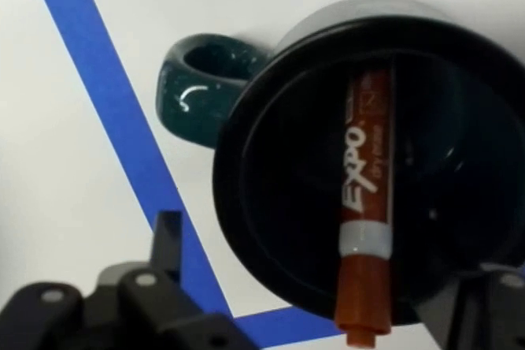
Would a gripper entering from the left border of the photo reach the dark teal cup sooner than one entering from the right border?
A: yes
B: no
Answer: B
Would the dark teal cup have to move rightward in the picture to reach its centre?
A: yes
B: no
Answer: B
